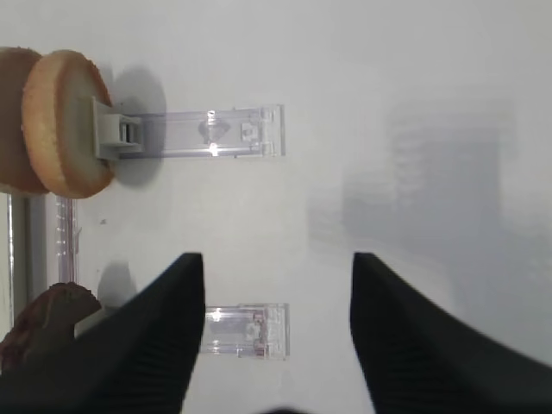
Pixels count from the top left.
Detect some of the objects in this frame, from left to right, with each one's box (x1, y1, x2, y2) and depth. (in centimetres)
bread bun: [0, 47, 48, 194], 25.1 cm
bread bun: [22, 50, 113, 198], 23.3 cm
clear plastic strip: [56, 197, 78, 283], 33.2 cm
white plastic clip: [91, 97, 143, 160], 28.1 cm
clear plastic strip: [120, 105, 285, 159], 31.0 cm
clear plastic strip: [200, 304, 290, 361], 31.5 cm

